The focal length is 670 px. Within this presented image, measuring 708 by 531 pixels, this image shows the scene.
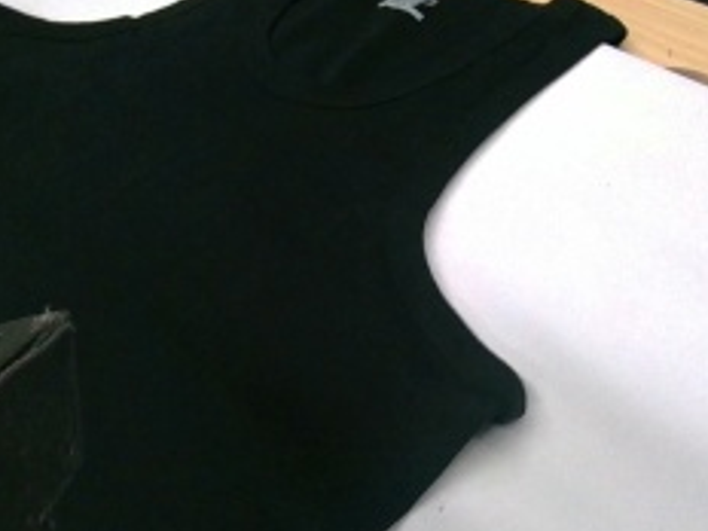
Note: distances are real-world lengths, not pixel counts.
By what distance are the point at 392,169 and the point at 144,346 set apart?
0.131 meters

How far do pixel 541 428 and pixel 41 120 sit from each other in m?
0.283

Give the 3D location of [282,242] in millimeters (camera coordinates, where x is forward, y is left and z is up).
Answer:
(278, 30, 9)

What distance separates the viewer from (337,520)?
0.689ft

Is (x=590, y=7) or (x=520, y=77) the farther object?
(x=590, y=7)

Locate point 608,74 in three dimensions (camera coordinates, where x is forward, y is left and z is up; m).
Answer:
(0.334, -0.126, 0.094)

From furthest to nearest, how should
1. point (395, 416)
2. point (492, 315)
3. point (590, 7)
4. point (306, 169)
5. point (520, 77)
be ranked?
point (590, 7), point (520, 77), point (306, 169), point (492, 315), point (395, 416)

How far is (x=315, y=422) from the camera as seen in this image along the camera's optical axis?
0.754 feet

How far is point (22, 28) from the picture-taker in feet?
1.271

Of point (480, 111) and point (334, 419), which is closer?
point (334, 419)

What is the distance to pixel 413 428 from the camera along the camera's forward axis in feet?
0.741

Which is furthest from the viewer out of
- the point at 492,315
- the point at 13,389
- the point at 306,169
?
the point at 306,169

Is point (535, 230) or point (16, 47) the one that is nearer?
point (535, 230)

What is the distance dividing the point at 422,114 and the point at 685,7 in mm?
198

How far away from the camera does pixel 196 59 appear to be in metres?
0.359

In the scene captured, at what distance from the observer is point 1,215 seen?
298 millimetres

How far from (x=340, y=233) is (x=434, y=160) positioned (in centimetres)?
5.9

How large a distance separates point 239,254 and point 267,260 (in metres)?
0.013

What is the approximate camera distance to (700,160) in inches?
11.62

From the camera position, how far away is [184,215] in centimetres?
29.2

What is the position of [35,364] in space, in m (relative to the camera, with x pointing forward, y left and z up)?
(0.075, 0.037, -0.011)

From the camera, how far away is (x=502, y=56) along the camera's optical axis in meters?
0.344

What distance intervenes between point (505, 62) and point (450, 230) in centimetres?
11.3
